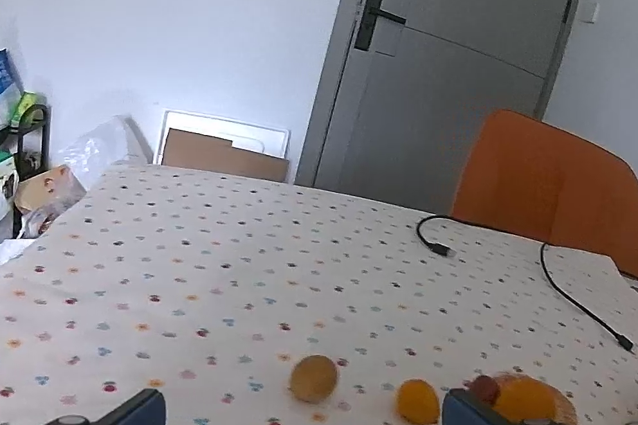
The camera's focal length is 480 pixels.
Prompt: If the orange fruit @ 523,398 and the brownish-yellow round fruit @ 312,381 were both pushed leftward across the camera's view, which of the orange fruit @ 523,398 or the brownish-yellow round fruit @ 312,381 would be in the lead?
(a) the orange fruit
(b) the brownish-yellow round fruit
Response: b

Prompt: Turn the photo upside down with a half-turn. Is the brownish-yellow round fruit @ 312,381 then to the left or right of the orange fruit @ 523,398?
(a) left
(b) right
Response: b

